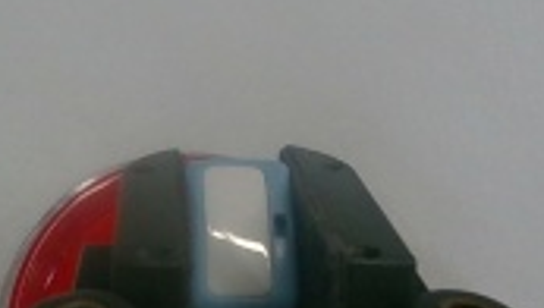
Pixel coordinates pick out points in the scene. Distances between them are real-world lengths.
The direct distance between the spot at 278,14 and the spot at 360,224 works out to 12.8 centimetres.
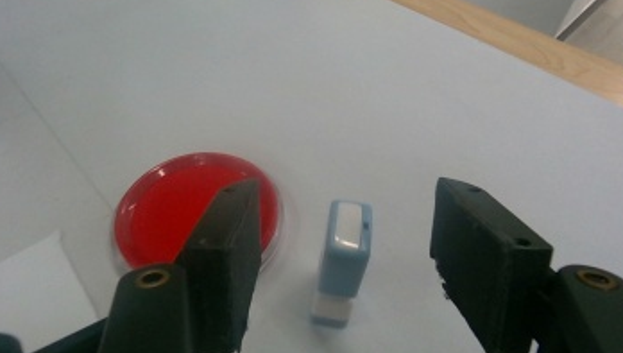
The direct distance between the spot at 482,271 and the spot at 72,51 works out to 32.4 centimetres.
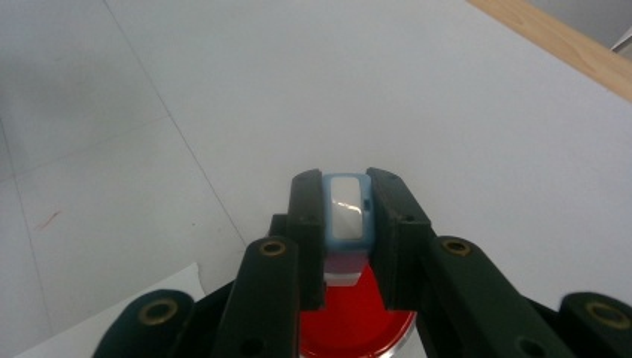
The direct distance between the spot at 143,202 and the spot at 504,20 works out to 37.7 centimetres.
